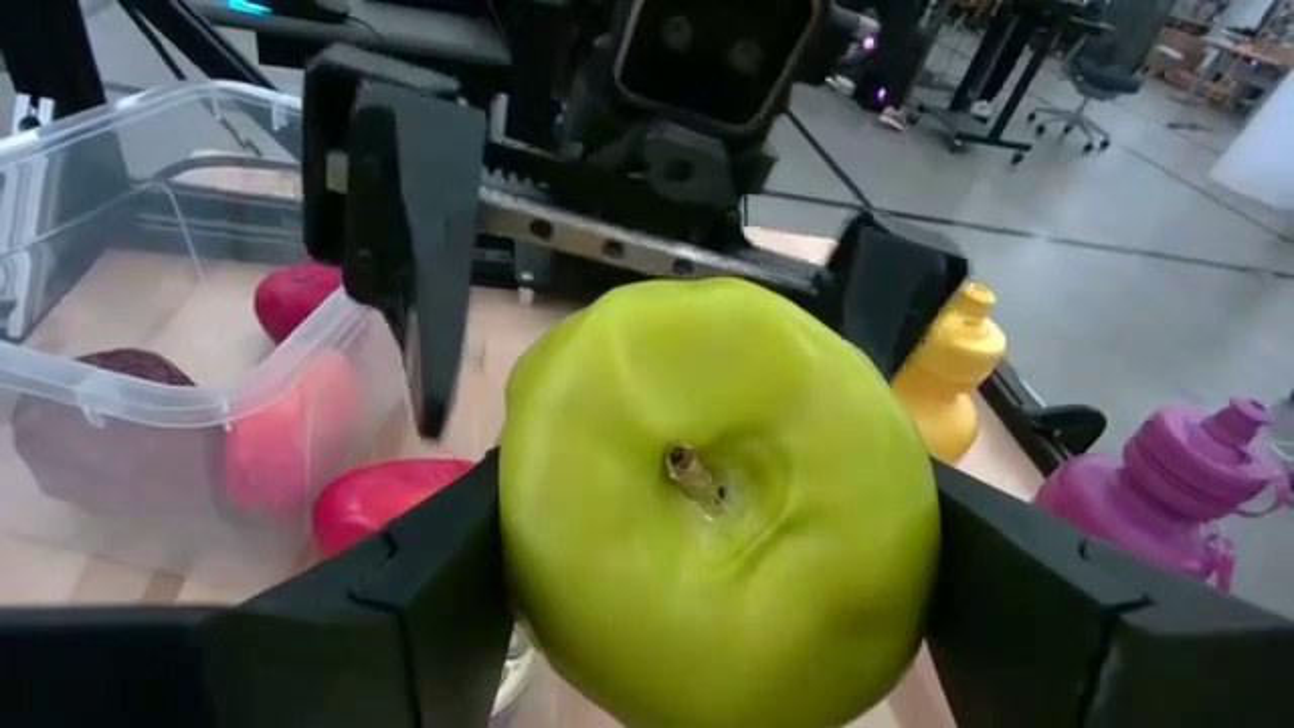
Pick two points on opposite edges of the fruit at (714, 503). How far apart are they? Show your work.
Physical size: about 5.5 cm
Edge pixels: (502, 503), (935, 503)
Size in the image = 935 - 502 = 433 px
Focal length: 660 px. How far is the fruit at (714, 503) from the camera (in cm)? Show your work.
Distance from the camera = focal length * physical size / size in the image = 660 * 5.5 / 433 = 8.4 cm
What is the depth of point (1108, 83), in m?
4.360
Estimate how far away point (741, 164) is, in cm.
19.1
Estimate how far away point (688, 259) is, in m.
0.186
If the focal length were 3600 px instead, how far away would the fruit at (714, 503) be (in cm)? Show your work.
Distance from the camera = focal length * physical size / size in the image = 3600 * 5.5 / 433 = 45.7 cm
